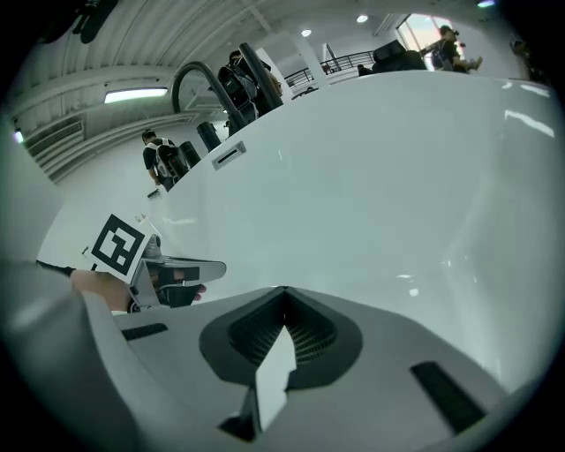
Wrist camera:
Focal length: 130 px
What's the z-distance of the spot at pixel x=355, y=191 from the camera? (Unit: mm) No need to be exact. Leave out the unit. 245
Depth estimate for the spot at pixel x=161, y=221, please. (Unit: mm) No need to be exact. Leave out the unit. 517
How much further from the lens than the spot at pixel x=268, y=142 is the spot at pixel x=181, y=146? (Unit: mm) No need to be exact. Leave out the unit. 70
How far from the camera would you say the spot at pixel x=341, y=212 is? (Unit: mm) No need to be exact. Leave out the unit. 274
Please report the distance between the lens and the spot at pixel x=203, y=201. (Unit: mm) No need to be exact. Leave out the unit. 373
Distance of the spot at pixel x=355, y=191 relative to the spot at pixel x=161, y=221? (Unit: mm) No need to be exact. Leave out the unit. 786
